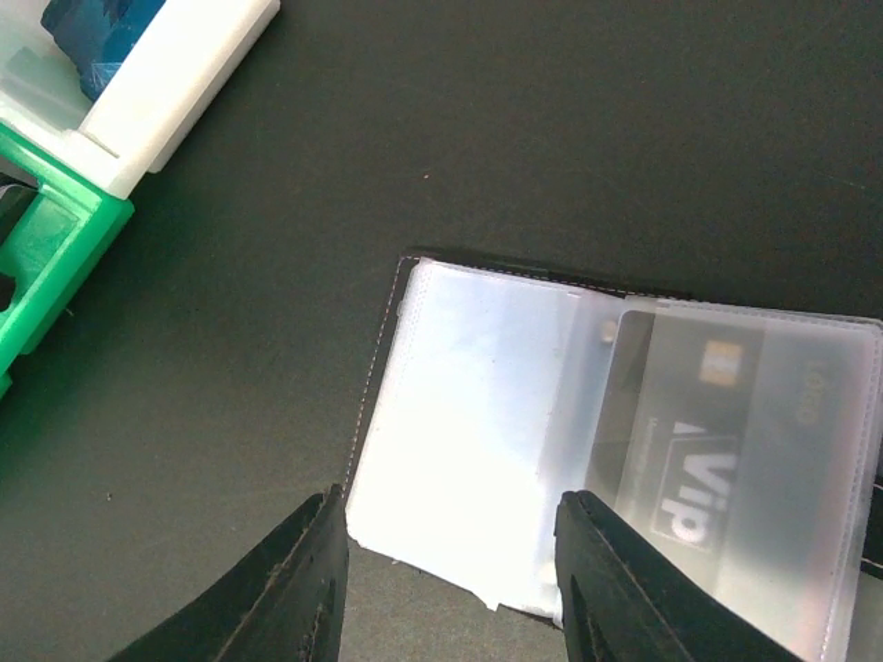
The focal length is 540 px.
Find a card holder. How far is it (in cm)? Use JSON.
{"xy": [519, 378], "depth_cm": 16.4}
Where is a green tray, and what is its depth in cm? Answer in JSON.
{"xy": [69, 226], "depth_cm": 23.2}
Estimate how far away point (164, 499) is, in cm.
23.0
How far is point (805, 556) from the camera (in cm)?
12.4
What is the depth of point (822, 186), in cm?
14.7
